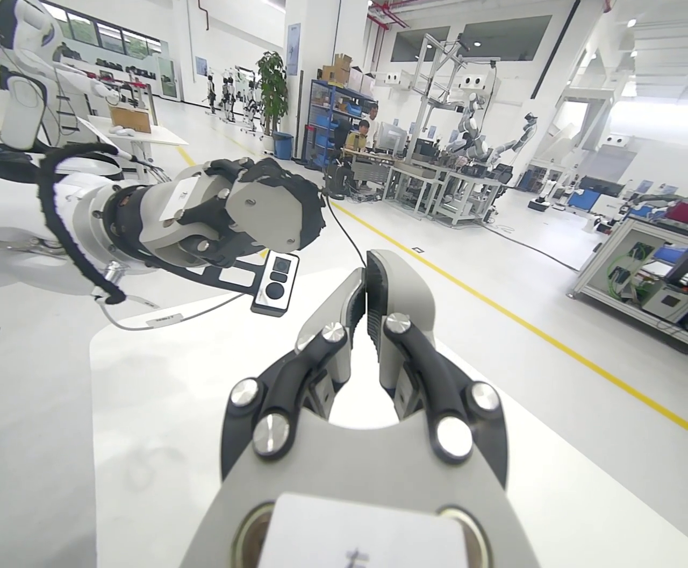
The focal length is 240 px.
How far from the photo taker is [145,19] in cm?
471.6

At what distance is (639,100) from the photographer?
4.727 m

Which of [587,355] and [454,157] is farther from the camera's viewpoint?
[454,157]

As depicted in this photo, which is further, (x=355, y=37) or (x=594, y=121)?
(x=594, y=121)

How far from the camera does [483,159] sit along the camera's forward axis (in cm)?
376.2

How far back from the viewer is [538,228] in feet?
16.246

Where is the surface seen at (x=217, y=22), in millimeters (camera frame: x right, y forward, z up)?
(-3218, 5249, 5339)

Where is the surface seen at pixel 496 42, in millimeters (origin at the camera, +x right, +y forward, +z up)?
(2814, 5115, 4769)

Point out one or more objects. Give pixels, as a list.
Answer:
- zip tie (344, 231)

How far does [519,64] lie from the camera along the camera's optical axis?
4.977 meters

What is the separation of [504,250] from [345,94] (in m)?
3.925

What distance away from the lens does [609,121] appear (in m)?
4.991

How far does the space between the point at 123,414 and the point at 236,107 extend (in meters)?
7.359

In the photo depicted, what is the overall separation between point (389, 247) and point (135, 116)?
2.551 metres

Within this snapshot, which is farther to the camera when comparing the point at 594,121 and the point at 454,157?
the point at 594,121

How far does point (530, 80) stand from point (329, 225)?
5.460 meters

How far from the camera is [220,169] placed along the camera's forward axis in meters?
0.163

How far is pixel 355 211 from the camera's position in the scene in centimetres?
356.2
